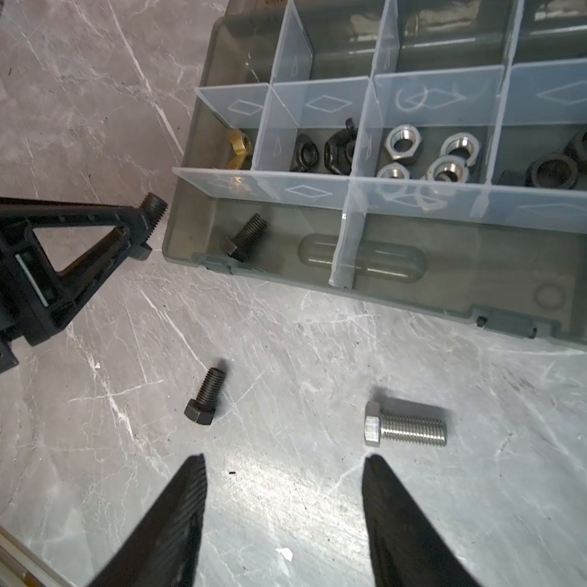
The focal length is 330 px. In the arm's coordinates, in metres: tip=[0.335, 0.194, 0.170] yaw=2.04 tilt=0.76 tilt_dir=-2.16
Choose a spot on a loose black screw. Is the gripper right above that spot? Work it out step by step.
Loose black screw: pixel (203, 394)
Where the gripper would land: (369, 399)
Gap right in the picture: about -0.134 m
Gap up in the picture: about -0.004 m
Picture right, in the arm's axes = (cos(yaw), sin(yaw)) = (cos(2.04), sin(2.04)) = (-0.452, 0.892)
Picture up, in the arm's axes = (-sin(yaw), cos(yaw)) = (-0.892, -0.452)
Move = gap right * picture right + gap up * picture up = -0.134 * (-0.452, 0.892) + (-0.004) * (-0.892, -0.452) = (0.064, -0.118) m
New position = tip + move = (0.335, 0.194) + (0.064, -0.118) = (0.399, 0.076) m
Length of the move = sqrt(0.064^2 + (-0.118)^2) = 0.134 m
Lined up (within 0.02 m)? 0.134 >= 0.02, so no
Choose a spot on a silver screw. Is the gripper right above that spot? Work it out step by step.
Silver screw: pixel (407, 429)
Where the gripper would land: (369, 399)
Gap right in the picture: about 0.023 m
Gap up in the picture: about -0.016 m
Picture right, in the arm's axes = (cos(yaw), sin(yaw)) = (cos(2.04), sin(2.04)) = (-0.452, 0.892)
Picture up, in the arm's axes = (-sin(yaw), cos(yaw)) = (-0.892, -0.452)
Move = gap right * picture right + gap up * picture up = 0.023 * (-0.452, 0.892) + (-0.016) * (-0.892, -0.452) = (0.004, 0.028) m
New position = tip + move = (0.335, 0.194) + (0.004, 0.028) = (0.339, 0.222) m
Length of the move = sqrt(0.004^2 + 0.028^2) = 0.028 m
Lined up (within 0.02 m)? 0.028 >= 0.02, so no
